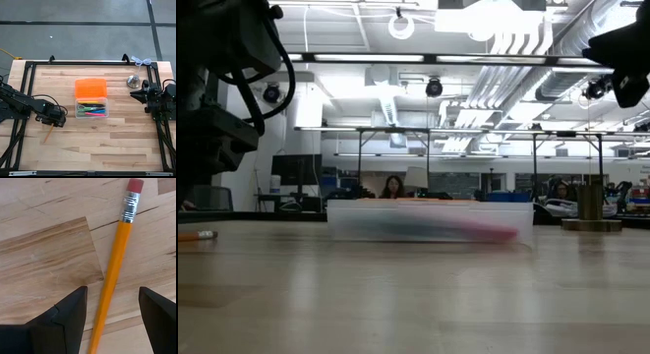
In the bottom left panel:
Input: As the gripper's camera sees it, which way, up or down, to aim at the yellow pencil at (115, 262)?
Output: up
